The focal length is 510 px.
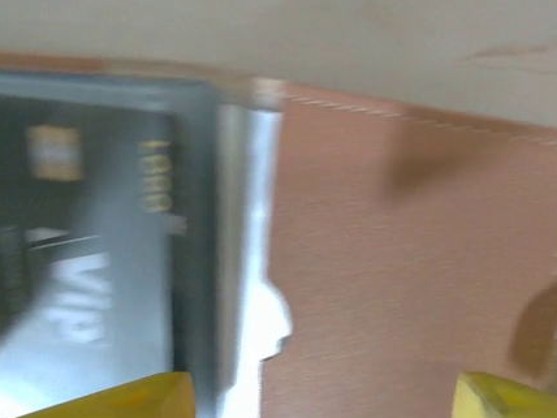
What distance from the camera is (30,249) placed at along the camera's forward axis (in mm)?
117

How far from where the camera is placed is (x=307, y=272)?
0.379ft

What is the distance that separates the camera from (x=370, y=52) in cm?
10.6

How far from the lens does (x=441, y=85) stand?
0.107 m

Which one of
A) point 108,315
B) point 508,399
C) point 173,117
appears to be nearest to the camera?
point 508,399

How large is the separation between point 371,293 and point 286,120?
0.043 meters

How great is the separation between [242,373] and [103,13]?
89mm

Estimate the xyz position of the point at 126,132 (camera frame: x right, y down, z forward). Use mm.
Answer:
(-29, -15, 102)

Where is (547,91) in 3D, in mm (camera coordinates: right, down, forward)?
(57, -25, 105)

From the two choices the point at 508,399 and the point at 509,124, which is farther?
the point at 509,124

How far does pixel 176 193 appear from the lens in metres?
0.108

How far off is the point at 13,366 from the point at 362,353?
0.087m

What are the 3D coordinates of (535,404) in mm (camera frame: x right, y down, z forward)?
(39, 30, 74)

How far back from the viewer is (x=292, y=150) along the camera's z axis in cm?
10.8

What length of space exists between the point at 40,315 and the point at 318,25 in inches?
3.61

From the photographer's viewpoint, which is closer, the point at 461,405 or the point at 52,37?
the point at 461,405

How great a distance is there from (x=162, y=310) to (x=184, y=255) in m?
0.016

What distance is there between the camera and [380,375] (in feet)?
0.399

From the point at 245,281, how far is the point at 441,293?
0.045m

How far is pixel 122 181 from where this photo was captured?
4.25 inches

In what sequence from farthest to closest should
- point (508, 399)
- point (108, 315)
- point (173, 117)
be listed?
point (108, 315)
point (173, 117)
point (508, 399)

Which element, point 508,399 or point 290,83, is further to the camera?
point 290,83

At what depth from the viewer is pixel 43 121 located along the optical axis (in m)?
0.104
